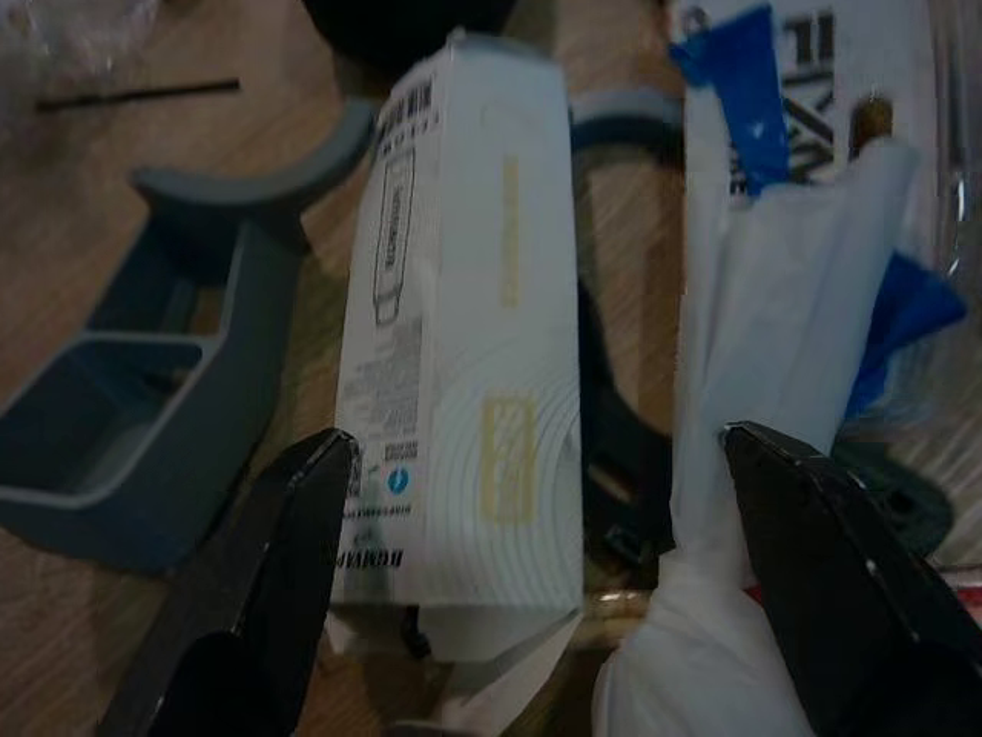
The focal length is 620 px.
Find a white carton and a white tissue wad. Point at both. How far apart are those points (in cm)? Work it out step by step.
White carton: at (462, 340), depth: about 12.2 cm
White tissue wad: at (783, 315), depth: about 11.1 cm
Offset in the image plane: about 5.9 cm
Depth offset = 12.2 - 11.1 = 1.1 cm
Total distance = sqrt(offset in the image plane^2 + depth offset^2) = sqrt(5.9^2 + 1.1^2) = 6.0 cm
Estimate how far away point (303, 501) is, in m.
0.082
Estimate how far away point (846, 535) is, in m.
0.072
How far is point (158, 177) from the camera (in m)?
0.158
